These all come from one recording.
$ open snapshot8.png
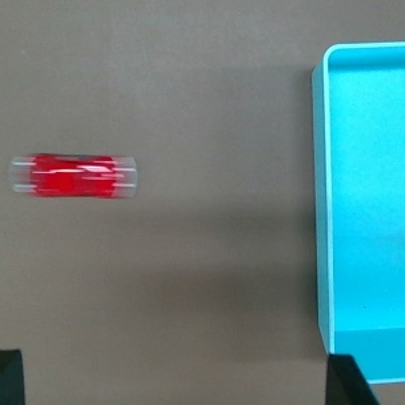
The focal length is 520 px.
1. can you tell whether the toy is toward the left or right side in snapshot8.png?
left
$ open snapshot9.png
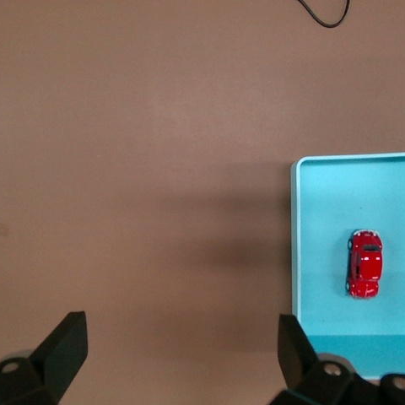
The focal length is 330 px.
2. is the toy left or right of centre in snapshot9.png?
right
